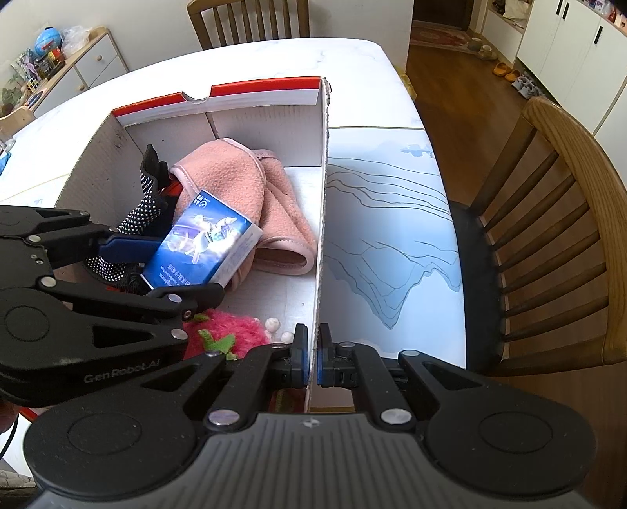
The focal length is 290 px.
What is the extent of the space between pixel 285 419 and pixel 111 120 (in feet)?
0.997

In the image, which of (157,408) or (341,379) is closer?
(157,408)

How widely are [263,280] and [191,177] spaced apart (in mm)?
104

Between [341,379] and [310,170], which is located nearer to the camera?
[341,379]

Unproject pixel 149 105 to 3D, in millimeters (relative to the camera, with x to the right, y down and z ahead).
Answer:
(-158, -155, 195)

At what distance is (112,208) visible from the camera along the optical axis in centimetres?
22.0

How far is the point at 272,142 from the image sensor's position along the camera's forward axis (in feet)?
0.801

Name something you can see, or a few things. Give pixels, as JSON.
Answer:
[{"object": "white marble table", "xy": [274, 51]}, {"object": "blue-patterned mat", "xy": [392, 243]}]

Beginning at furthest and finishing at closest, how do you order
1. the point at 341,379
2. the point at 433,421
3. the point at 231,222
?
the point at 231,222, the point at 341,379, the point at 433,421

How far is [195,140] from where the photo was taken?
24.2 centimetres

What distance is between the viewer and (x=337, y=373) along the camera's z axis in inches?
3.65

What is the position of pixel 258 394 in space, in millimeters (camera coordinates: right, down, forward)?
(-17, 33, 72)

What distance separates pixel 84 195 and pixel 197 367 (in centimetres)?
22.7

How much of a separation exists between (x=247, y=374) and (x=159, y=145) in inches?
10.61

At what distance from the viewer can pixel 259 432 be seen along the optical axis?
5.5cm

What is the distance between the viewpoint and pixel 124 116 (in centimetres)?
19.9

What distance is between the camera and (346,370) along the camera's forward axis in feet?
0.304

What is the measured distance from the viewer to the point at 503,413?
0.176 ft
